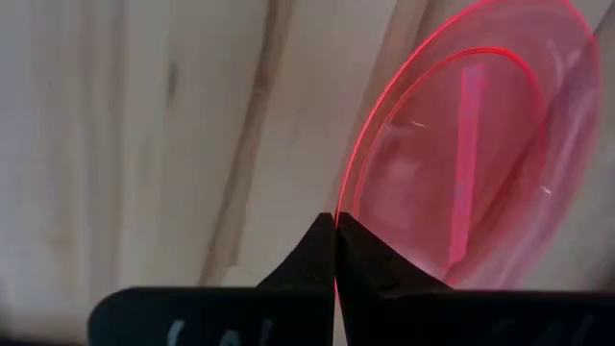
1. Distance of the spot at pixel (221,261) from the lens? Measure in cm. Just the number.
18.8
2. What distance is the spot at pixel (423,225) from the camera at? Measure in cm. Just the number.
18.4
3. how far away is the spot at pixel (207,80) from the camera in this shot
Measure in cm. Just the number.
14.4
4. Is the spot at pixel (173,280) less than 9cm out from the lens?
nope
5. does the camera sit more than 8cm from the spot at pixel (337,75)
yep
